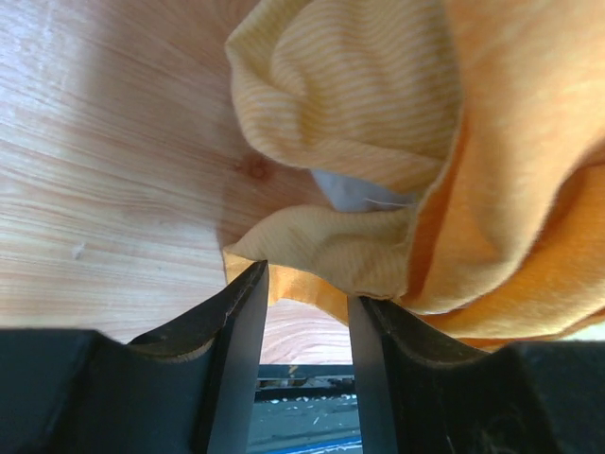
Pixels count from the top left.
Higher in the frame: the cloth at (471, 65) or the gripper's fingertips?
the cloth at (471, 65)
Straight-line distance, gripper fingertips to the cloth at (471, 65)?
9.8 cm
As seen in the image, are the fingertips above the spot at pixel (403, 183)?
no
